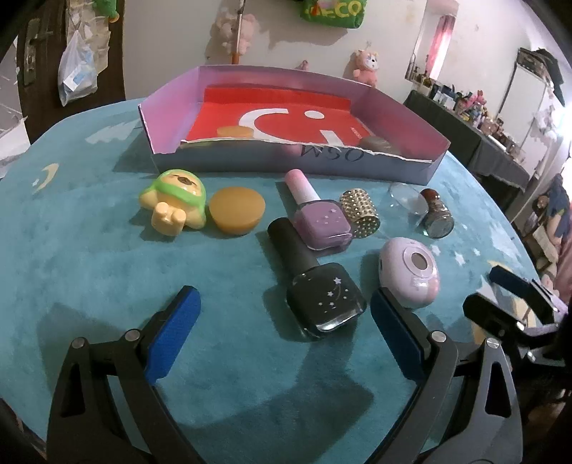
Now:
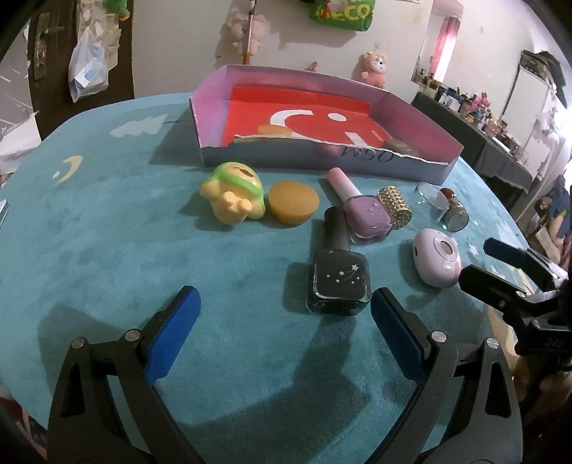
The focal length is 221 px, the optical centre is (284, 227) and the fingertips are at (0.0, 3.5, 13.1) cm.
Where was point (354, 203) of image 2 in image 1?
[306, 210]
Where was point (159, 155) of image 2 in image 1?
[123, 162]
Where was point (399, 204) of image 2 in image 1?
[364, 209]
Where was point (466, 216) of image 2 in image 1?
[450, 221]
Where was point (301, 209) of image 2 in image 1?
[244, 218]
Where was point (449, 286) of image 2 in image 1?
[420, 306]
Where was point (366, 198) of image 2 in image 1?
[323, 204]
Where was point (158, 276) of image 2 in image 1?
[102, 286]
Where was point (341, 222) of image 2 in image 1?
[292, 232]
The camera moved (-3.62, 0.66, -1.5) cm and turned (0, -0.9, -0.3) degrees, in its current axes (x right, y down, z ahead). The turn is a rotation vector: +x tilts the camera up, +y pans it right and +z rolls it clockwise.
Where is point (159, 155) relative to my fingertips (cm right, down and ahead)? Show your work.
Same point in image 1: (123, 162)
Lens distortion: too large to triangulate
Depth by eye ≈ 20.0 cm
Right of the camera ≈ -13.2 cm
Down from the camera ≈ -7.7 cm
Offset = (right, down, depth) − fingertips = (-13.2, -7.7, 20.0) − (0.0, 3.5, 13.1) = (-13.2, -11.2, 6.9) cm
Between the fingers? no
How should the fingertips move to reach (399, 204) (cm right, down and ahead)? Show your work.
Same point in image 1: (364, 209)
Lens distortion: too large to triangulate
Depth by eye ≈ 16.5 cm
Right of the camera ≈ 9.6 cm
Down from the camera ≈ -1.9 cm
Offset = (right, down, depth) − fingertips = (9.6, -1.9, 16.5) − (0.0, 3.5, 13.1) = (9.6, -5.4, 3.4) cm
Between the fingers? no
